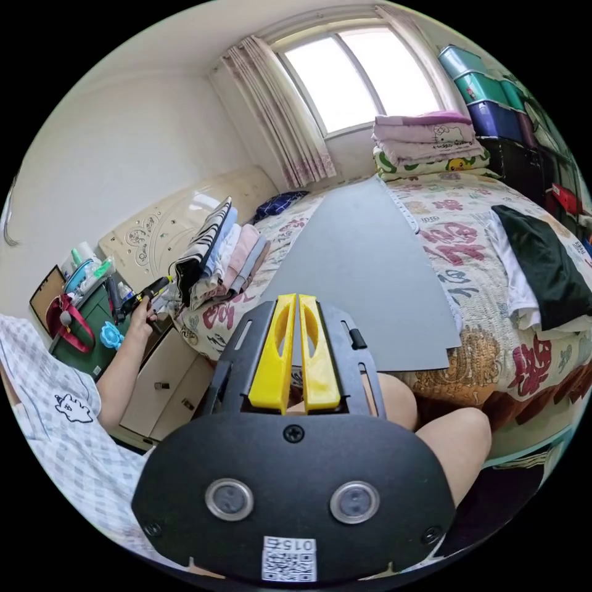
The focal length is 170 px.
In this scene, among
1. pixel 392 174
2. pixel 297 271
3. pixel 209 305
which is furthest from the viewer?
pixel 392 174

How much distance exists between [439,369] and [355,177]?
2.319 meters

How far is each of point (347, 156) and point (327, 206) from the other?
124.7cm

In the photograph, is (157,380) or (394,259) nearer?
(394,259)

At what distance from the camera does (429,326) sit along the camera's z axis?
263 mm

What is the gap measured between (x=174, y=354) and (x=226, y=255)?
0.570m

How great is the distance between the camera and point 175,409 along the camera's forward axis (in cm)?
68.0

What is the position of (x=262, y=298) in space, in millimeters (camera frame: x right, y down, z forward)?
(-110, -3, 556)

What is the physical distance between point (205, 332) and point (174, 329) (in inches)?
11.05

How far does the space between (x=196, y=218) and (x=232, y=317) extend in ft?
4.342

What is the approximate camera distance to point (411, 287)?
34.1 centimetres

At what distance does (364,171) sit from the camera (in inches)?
66.64

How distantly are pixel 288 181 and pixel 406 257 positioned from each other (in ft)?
7.396

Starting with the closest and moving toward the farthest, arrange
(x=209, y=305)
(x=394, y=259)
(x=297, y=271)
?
(x=394, y=259) < (x=297, y=271) < (x=209, y=305)

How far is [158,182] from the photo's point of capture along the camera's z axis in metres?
1.056

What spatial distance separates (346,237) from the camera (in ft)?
2.056

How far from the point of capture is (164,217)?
1.120 meters

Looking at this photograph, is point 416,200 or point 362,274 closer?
point 362,274

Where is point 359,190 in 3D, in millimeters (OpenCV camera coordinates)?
(505, -863, 1170)

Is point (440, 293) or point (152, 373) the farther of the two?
point (152, 373)

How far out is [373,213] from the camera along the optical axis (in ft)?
2.336

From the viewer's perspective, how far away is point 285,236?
0.989m

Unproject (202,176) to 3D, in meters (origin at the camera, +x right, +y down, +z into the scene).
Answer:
(-0.992, -1.307, 1.408)
